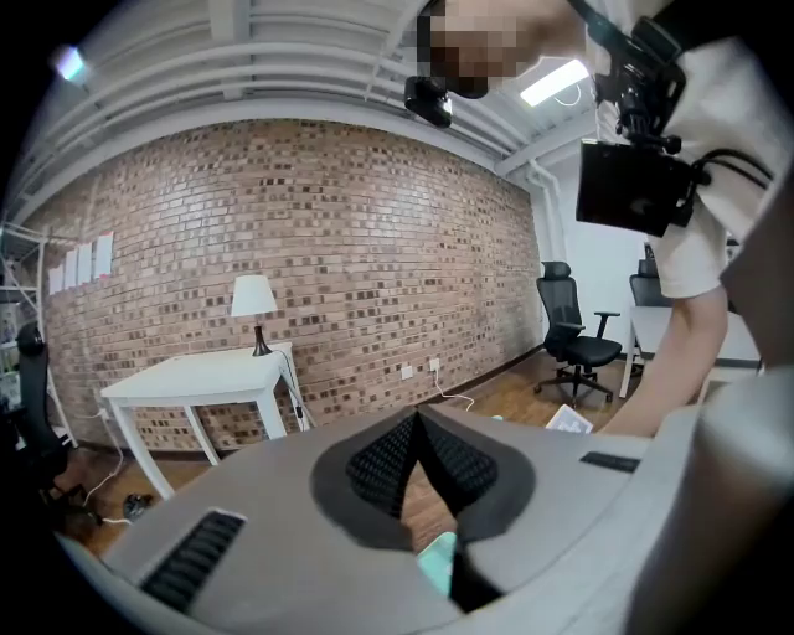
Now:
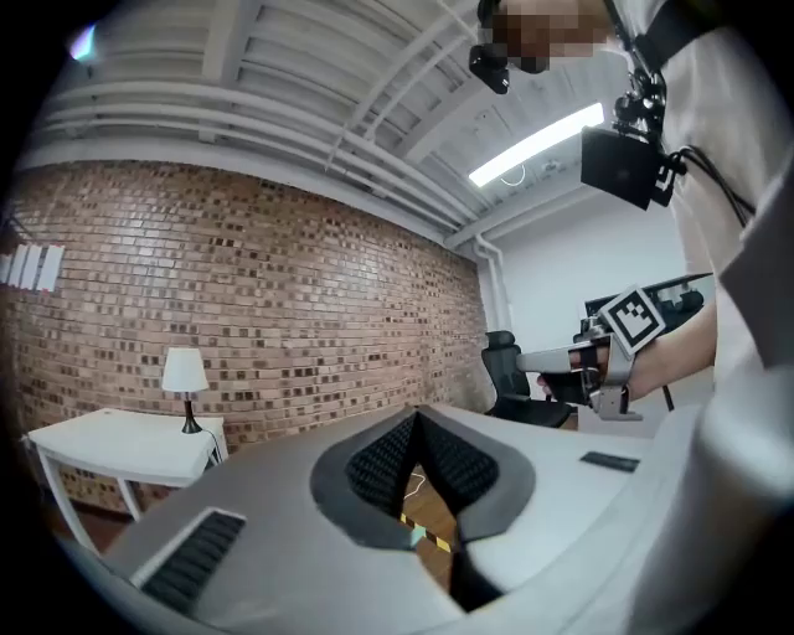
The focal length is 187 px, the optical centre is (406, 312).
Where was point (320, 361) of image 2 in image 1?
[380, 284]
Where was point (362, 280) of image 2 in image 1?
[415, 206]
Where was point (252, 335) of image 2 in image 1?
[314, 263]
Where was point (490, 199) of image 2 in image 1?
[543, 123]
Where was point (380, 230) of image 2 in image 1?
[427, 155]
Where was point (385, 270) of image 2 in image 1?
[436, 196]
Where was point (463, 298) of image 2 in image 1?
[516, 228]
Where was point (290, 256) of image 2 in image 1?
[343, 186]
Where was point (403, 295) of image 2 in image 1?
[456, 222]
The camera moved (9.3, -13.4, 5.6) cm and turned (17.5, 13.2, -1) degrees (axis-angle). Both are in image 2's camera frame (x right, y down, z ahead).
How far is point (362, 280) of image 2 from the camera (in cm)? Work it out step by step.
In image 1: (415, 206)
Lens distortion: too large to triangulate
Depth by eye ~ 143.9 cm
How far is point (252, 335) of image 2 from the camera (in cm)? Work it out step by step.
In image 1: (314, 263)
Lens distortion: too large to triangulate
Depth by eye ~ 87.9 cm
